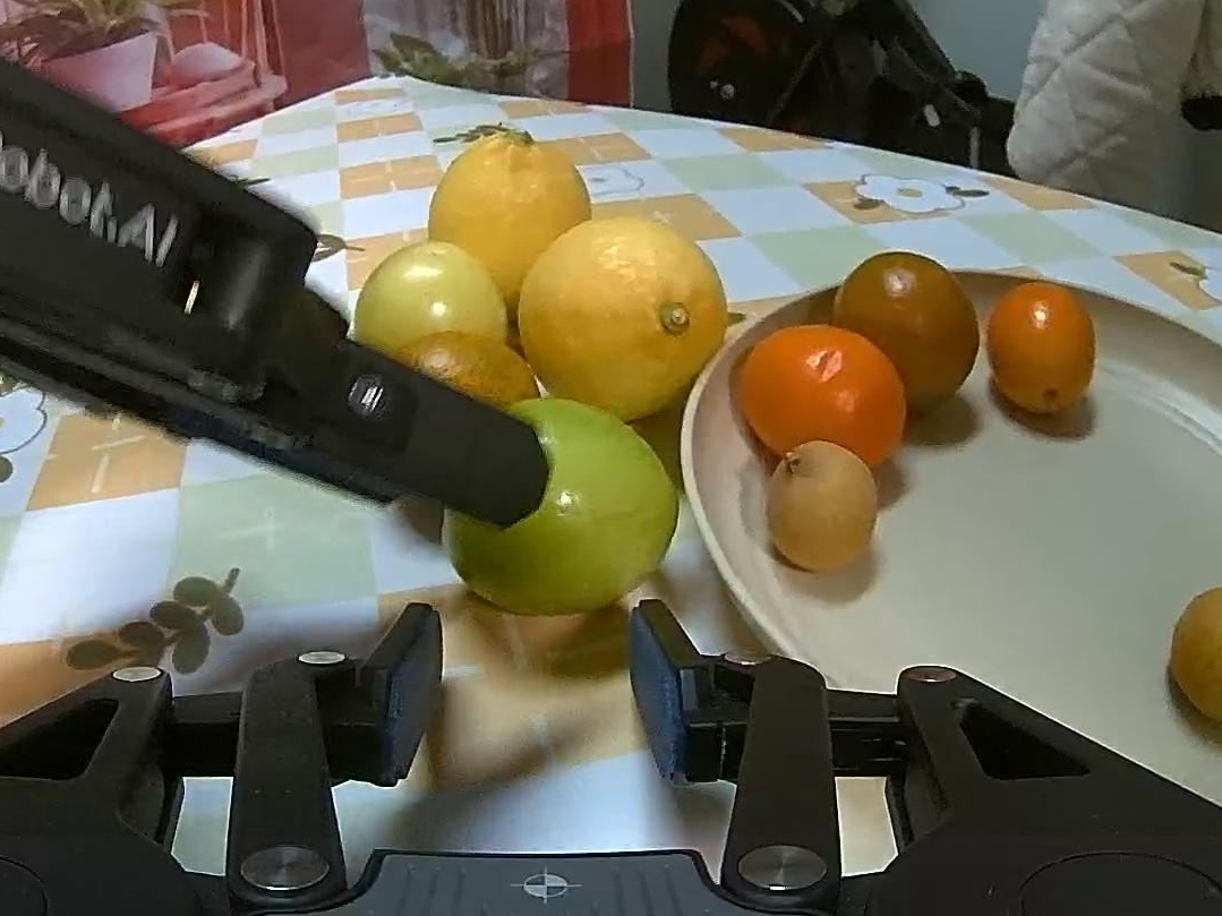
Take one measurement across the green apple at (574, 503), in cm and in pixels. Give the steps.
Real span ≈ 4.0 cm
Edge pixels: (510, 612), (623, 422)
Apparent span = √((623 − 510)² + (612 − 422)²) = 221 px
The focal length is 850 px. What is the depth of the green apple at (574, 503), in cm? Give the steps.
Depth = focal length × real span / apparent span = 850 × 4.0 / 221 = 15.4 cm
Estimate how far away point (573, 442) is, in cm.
14.8
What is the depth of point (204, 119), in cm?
91.3
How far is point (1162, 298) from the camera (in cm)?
28.3
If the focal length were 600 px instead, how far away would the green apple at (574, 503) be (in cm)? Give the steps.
Depth = focal length × real span / apparent span = 600 × 4.0 / 221 = 10.9 cm
